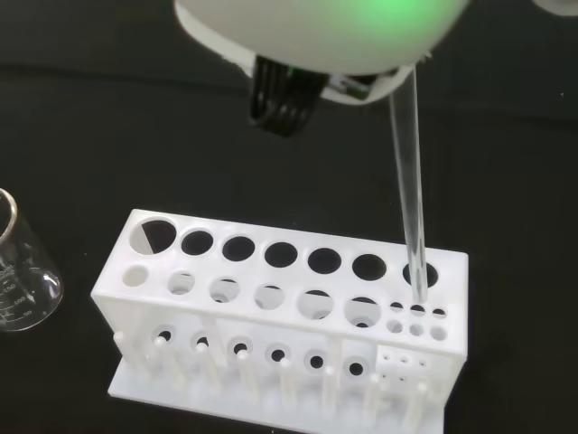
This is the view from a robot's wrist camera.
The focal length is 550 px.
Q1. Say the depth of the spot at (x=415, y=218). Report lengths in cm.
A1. ~24.8 cm

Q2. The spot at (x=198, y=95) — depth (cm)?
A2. ~60.3 cm

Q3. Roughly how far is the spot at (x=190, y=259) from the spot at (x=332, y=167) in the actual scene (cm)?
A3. ~21.4 cm

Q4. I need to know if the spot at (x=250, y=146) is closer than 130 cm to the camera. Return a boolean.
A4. true

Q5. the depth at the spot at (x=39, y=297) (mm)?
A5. ~425 mm

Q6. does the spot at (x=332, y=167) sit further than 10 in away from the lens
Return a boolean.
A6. true

